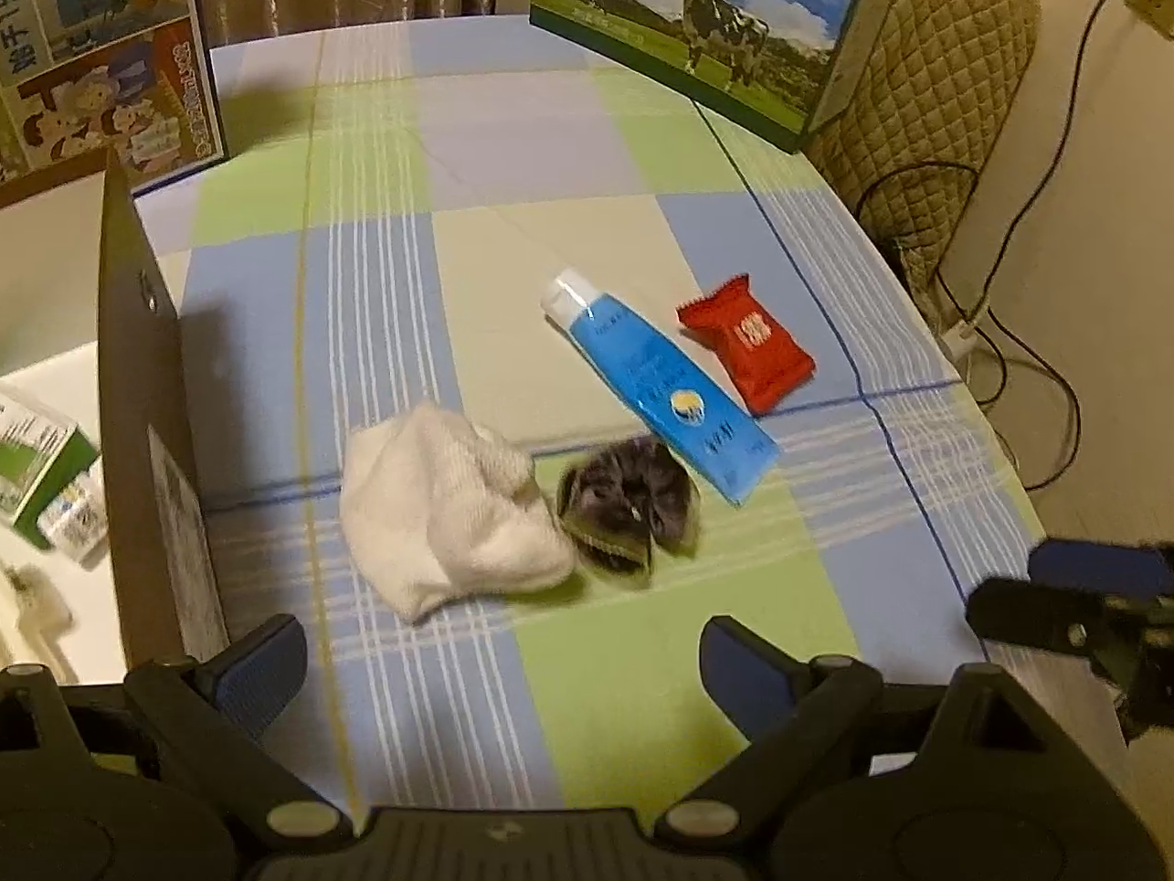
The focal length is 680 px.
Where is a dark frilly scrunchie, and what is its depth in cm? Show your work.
Location: (627, 505)
Edge pixels: (592, 452), (656, 547)
Apparent size = sqrt((656 - 592)^2 + (547 - 452)^2) = 115 px
True size ≈ 4.8 cm
Distance from the camera = focal length * true size / apparent size = 680 * 4.8 / 115 = 28.4 cm
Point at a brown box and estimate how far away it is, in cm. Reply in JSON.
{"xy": [142, 428], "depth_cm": 21.1}
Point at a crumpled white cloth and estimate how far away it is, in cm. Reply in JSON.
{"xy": [444, 533], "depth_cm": 24.4}
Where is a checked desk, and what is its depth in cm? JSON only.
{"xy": [485, 181], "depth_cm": 41.2}
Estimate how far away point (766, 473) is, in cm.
31.9
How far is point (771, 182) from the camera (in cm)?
44.1
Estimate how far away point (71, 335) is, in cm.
31.2
